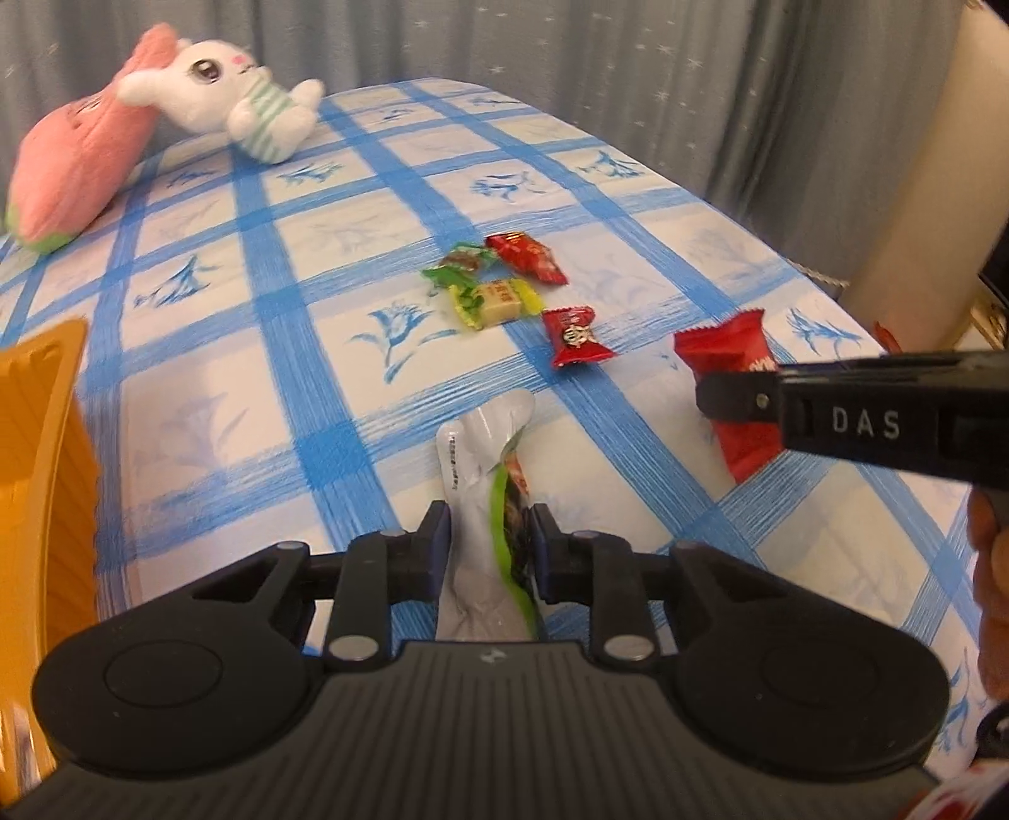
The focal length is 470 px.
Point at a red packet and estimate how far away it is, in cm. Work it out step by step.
Location: (520, 251)
Opposite edges: (491, 235), (567, 280)
Size in pixels = √((567 − 491)² + (280 − 235)²) = 88 px
Physical size ≈ 5.1 cm
Depth = focal length × physical size ÷ size in pixels = 470 × 5.1 ÷ 88 = 27.2 cm
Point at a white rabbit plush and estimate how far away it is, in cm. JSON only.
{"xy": [212, 86], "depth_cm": 27.0}
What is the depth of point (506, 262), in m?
0.265
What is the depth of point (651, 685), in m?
0.051
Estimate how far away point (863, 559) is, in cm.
15.9
